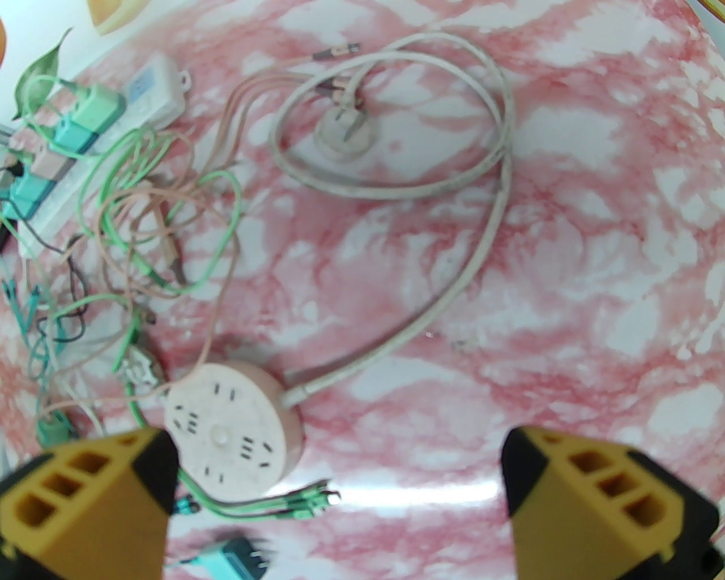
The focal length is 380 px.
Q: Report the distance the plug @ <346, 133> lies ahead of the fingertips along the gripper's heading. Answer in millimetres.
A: Ignoring sideways offset, the plug @ <346, 133> is ahead of the fingertips along the tool axis by 186 mm.
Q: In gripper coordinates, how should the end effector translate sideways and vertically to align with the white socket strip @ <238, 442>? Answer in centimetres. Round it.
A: To line the gripper up with the white socket strip @ <238, 442> in its own frame, it should move 7 cm left and 11 cm down.
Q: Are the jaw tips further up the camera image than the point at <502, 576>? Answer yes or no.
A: Yes.
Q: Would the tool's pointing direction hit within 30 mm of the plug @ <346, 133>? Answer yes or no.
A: no
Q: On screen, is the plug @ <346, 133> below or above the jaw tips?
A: In the picture, the plug @ <346, 133> is above the jaw tips.
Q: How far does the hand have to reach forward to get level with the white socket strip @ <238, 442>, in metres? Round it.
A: Depth-wise, along the approach, the white socket strip @ <238, 442> lies in front of the fingers by 0.09 m.
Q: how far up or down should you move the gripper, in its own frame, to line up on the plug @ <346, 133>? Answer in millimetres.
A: The TCP, moving up or down in the tool frame to center on the plug @ <346, 133>, needs to go 60 mm up.
